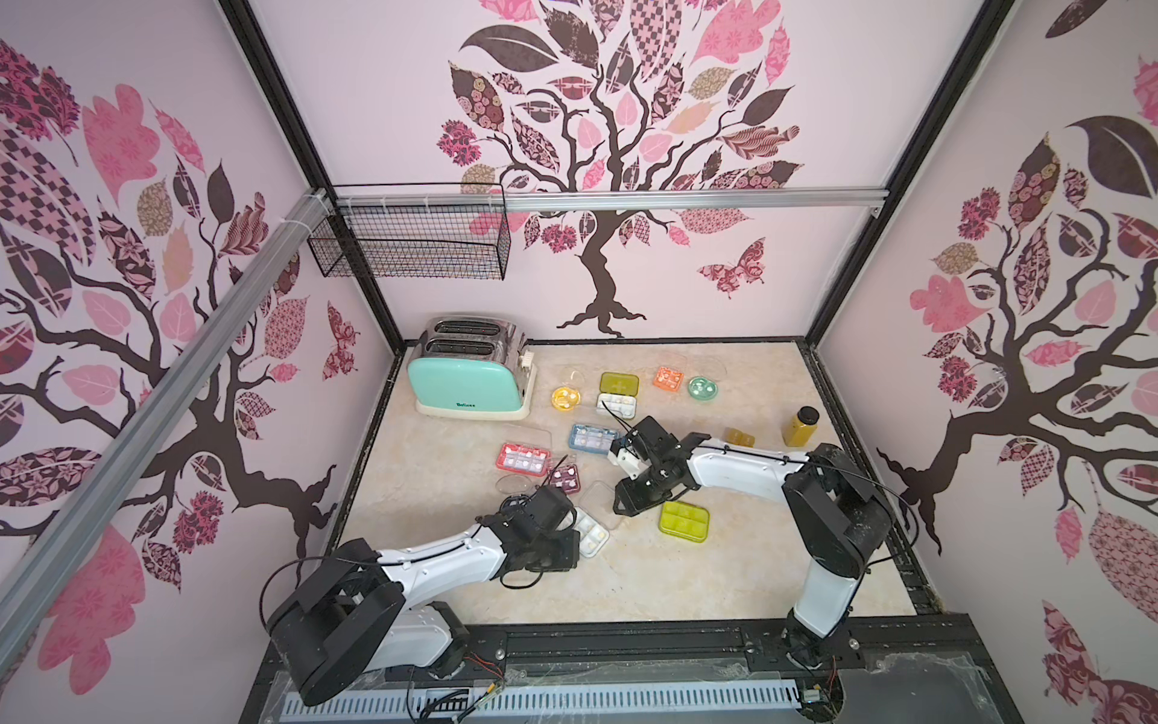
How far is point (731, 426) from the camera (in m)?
1.05
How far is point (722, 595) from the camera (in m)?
0.82
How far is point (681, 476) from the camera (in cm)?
69.1
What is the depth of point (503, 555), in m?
0.59
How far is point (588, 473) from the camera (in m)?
0.97
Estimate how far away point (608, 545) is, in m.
0.88
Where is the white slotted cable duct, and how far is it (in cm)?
(364, 706), 70.7 cm
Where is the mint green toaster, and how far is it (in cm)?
(467, 367), 97.9 cm
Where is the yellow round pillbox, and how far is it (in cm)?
(566, 399), 109.3 cm
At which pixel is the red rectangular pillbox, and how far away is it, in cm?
(514, 458), 98.9 cm
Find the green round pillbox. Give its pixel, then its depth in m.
(701, 388), 1.126 m
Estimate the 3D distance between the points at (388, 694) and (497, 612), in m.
0.20
